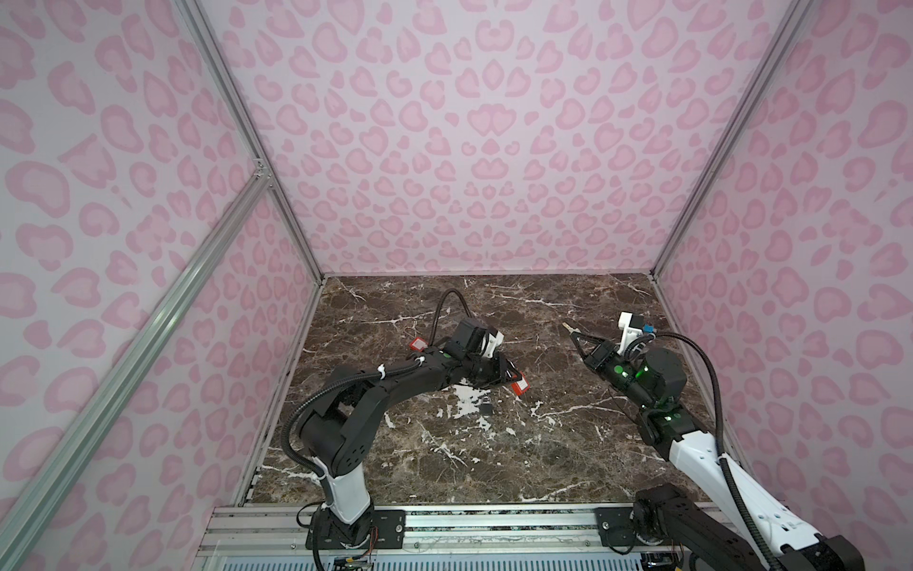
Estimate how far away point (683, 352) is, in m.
1.046
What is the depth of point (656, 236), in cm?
115.7
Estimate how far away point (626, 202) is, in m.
1.061
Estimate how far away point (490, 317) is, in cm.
111.6
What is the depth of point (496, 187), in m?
1.027
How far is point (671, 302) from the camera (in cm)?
120.4
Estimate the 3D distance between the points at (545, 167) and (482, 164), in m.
0.174
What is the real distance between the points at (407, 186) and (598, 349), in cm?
68.5
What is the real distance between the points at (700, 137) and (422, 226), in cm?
79.3
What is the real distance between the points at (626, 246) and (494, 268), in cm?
44.5
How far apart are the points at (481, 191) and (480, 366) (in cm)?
53.0
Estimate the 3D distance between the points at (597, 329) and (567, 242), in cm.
30.2
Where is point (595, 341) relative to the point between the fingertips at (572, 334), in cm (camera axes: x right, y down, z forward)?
3.4, 1.1, -4.4
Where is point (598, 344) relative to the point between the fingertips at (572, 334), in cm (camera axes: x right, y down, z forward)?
3.8, 1.6, -4.8
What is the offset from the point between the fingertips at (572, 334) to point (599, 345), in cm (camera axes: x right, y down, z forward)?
3.8, 1.8, -5.5
